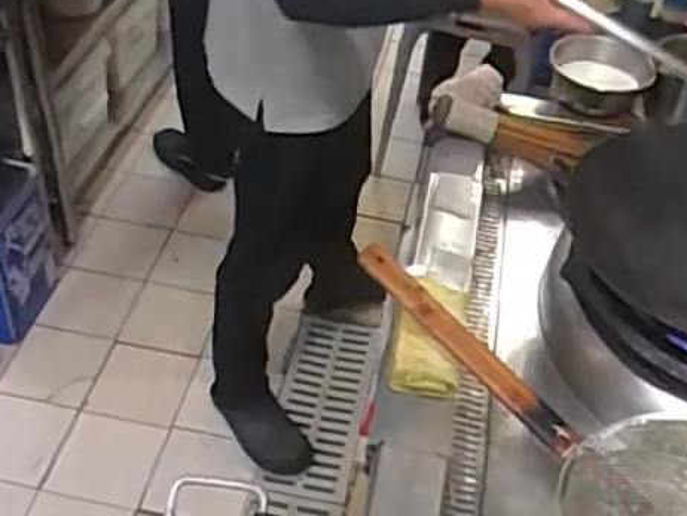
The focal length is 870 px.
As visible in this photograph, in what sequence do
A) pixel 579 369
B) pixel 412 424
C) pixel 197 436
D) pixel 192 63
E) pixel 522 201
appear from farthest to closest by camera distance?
pixel 192 63 → pixel 197 436 → pixel 522 201 → pixel 579 369 → pixel 412 424

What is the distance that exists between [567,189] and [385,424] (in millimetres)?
487

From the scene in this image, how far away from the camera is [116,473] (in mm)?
1781

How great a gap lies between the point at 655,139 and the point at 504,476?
514mm

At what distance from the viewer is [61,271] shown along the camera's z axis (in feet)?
6.945

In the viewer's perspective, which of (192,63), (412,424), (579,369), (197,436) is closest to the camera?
(412,424)

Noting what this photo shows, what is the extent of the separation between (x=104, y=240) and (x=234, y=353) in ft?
1.888

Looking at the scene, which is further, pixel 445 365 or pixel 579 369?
pixel 579 369

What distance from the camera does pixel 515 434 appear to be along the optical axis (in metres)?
1.017

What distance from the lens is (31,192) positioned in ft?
6.220

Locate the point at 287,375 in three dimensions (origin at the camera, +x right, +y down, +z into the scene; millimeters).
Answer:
(-123, 259, 1929)

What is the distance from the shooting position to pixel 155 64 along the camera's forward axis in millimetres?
2642

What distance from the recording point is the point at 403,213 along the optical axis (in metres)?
2.377

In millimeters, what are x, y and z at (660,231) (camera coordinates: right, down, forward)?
(424, -36, 1160)

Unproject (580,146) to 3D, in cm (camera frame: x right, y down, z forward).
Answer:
(35.6, -16.7, 130.0)

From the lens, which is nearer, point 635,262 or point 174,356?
point 635,262

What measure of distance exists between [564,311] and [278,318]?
41.47 inches

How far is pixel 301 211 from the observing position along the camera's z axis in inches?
76.88

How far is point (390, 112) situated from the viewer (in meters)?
2.694

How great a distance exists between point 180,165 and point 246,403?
873mm

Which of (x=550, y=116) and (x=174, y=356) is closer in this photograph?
(x=550, y=116)

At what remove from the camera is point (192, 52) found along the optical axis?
2.025 meters

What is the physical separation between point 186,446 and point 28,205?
24.65 inches
